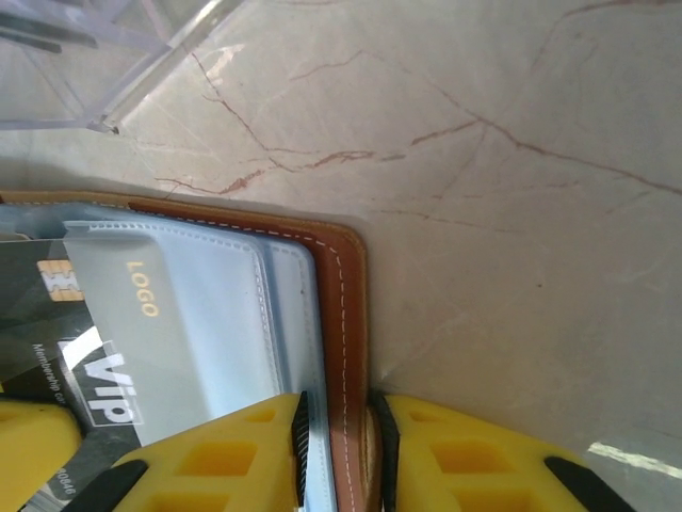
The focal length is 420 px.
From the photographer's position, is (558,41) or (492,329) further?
(492,329)

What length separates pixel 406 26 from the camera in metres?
0.056

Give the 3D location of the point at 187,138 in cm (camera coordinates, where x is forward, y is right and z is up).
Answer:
(8.3, -3.0, 2.4)

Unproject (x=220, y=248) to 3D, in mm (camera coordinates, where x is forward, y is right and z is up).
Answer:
(80, -22, 2)

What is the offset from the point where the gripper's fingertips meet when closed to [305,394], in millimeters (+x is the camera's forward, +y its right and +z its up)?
(-3, -8, 6)

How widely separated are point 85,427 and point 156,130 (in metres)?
0.091

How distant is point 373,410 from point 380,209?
0.145 feet

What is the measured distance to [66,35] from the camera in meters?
0.085

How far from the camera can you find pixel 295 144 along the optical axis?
7.2cm

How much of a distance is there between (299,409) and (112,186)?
0.069 meters

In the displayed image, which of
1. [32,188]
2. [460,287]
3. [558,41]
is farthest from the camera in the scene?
[32,188]

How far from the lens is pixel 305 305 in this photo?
0.079 metres

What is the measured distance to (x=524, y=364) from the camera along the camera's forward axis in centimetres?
7.1

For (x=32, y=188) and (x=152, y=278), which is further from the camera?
(x=32, y=188)

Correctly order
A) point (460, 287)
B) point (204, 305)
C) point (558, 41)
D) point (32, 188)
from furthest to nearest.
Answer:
point (32, 188)
point (204, 305)
point (460, 287)
point (558, 41)

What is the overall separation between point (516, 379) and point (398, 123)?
48 mm

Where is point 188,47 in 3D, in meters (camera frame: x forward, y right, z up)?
(0.073, -0.026, 0.037)

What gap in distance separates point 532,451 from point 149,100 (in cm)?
9.3

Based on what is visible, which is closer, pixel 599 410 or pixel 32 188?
pixel 599 410

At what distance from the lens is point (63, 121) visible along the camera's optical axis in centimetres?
9.8

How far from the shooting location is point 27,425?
0.351ft

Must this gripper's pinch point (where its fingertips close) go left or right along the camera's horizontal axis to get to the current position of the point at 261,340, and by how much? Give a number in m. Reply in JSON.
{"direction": "left", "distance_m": 0.017}

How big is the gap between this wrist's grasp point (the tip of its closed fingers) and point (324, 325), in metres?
0.025

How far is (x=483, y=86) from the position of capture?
0.180 feet

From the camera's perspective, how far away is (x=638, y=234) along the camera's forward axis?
0.178 ft

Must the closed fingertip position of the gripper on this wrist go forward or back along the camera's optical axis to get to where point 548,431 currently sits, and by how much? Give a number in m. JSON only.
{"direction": "back", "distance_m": 0.018}
